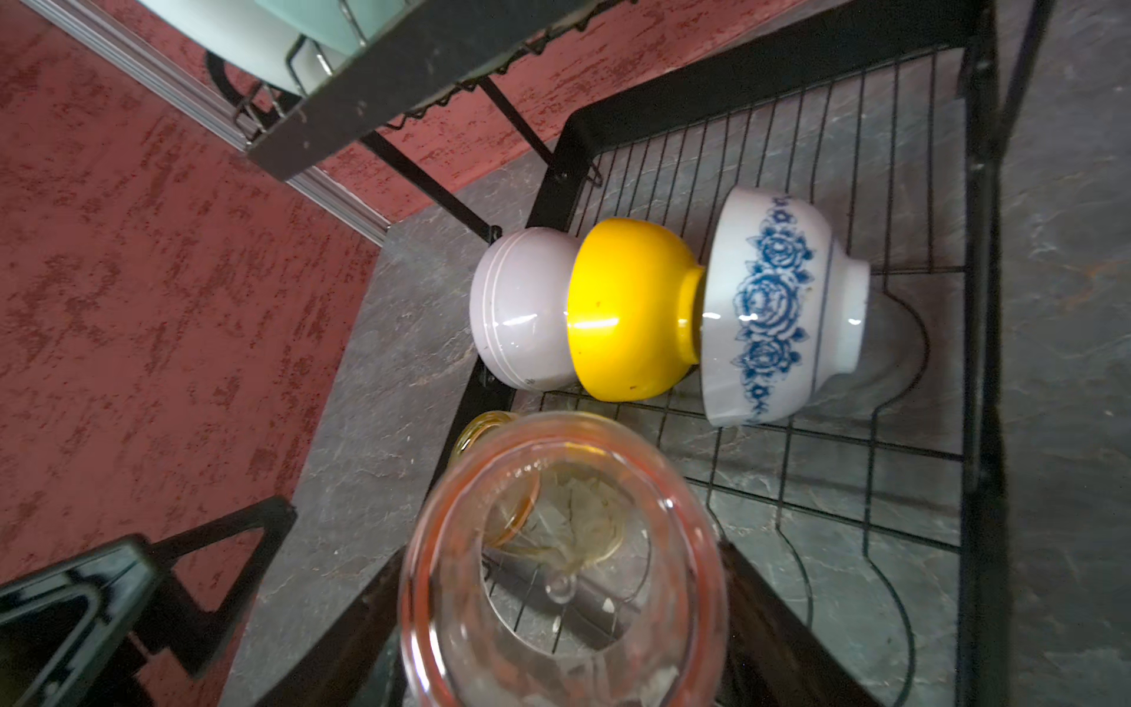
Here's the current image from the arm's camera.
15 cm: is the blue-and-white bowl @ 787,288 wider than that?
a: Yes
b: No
b
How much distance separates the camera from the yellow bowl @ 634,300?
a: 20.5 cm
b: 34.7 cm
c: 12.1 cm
a
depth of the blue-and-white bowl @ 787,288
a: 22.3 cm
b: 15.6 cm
b
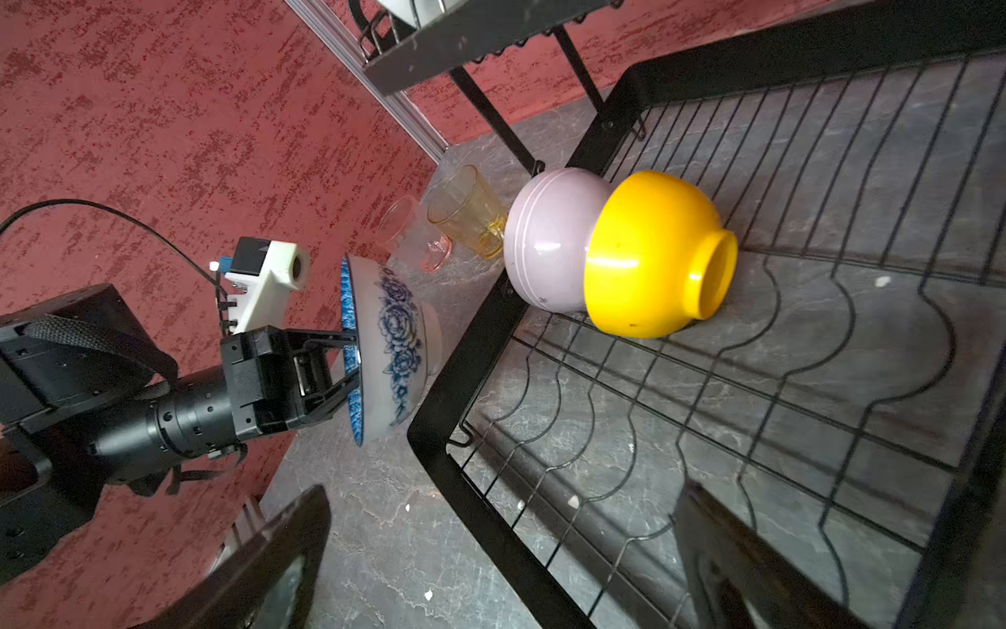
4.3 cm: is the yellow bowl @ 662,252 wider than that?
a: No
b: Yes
b
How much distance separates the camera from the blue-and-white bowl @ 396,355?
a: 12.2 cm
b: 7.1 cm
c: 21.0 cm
c
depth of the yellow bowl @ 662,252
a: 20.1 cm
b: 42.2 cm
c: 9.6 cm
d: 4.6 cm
a
